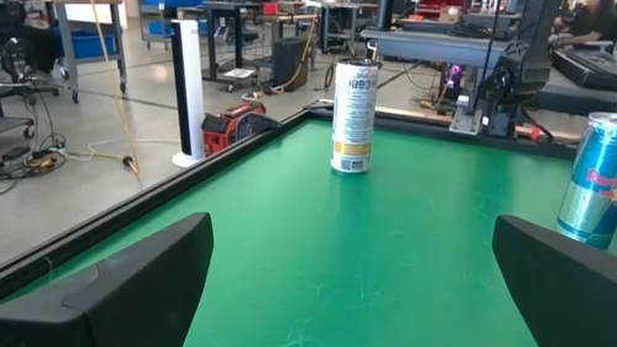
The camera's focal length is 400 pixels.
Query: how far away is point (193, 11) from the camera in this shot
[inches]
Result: Maybe 162.0 inches.
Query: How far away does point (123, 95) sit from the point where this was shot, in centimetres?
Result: Looks like 376.9 centimetres.
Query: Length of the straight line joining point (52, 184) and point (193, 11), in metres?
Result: About 2.653 metres, straight-line.
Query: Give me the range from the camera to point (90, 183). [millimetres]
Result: Roughly 2149 millimetres from the viewpoint.
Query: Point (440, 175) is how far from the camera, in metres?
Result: Estimated at 0.576 metres.
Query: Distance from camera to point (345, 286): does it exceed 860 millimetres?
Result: No.
